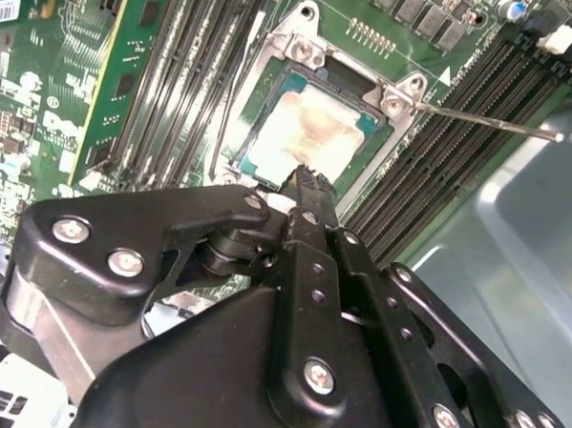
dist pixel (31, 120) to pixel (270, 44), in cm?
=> Approximately 11.8 centimetres.
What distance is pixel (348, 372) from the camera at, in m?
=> I'd estimate 0.067 metres.
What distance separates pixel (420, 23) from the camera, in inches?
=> Roughly 5.8 inches.
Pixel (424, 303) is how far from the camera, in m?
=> 0.109 metres from the camera.
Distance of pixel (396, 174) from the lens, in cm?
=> About 18.7 centimetres.
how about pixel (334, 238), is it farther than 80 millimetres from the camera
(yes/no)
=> yes
